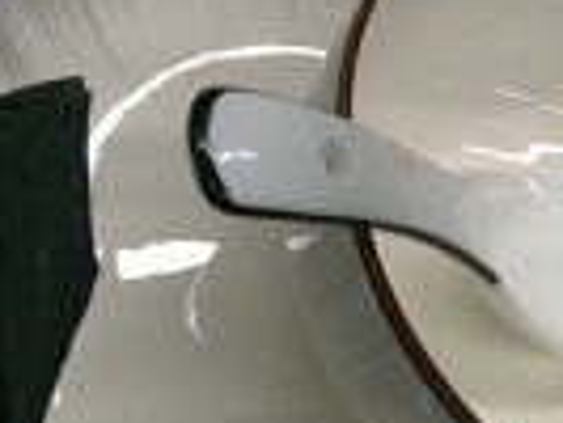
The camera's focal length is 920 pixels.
Question: Depth to the spot at 247,192, please. Reply in plain English.
Answer: The photo places the spot at 247,192 at a depth of 11.1 centimeters.

Question: What's the depth of the white spoon at pixel 340,184 in this frame? Reply in plain English.
Answer: The depth of the white spoon at pixel 340,184 is 12.1 centimeters.

Question: Looking at this photo, what's the depth of the spot at 175,420? Reply in plain English.
Answer: The distance between the lens and the spot at 175,420 is 18.2 centimeters.

Question: Give the depth of the spot at 273,370 relative to the camera. Reply in plain English.
Answer: The distance from the camera to the spot at 273,370 comes out to 19.1 centimeters.

Question: What distance separates the spot at 556,95 from the camera? Reply in plain English.
Answer: The spot at 556,95 lies at roughly 19.8 centimeters from the camera.

Question: What's the range from the camera to the spot at 493,336? Reply in plain English.
Answer: In camera coordinates, the spot at 493,336 has a depth of 20.9 centimeters.

